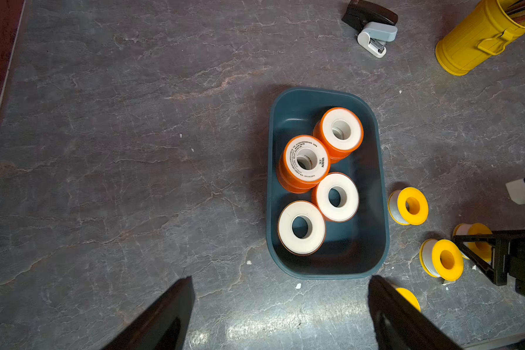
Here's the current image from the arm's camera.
If a loop walks image rows from top to bottom, which of the yellow tape roll at (413, 215) or the orange-sided roll at (339, 130) does it hit first?

The orange-sided roll.

If a hand at the photo's centre retreats from the yellow tape roll at (413, 215), does it go right or left?

Left.

